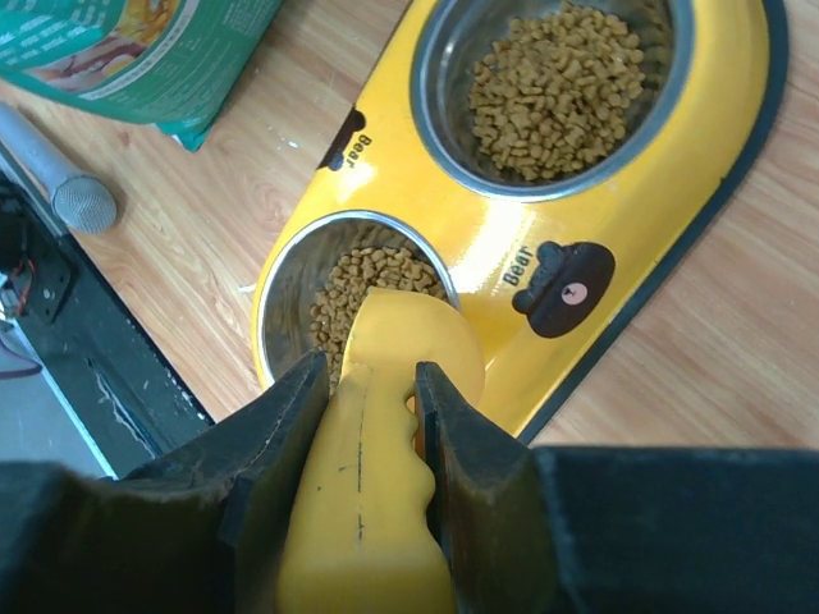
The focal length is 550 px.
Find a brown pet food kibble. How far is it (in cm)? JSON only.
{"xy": [558, 77], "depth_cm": 27.5}
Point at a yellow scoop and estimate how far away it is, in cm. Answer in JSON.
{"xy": [362, 559], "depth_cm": 7.0}
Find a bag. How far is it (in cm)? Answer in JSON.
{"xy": [140, 60], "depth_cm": 30.2}
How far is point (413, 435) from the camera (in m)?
0.107
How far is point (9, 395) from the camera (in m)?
0.586
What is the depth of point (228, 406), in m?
0.427
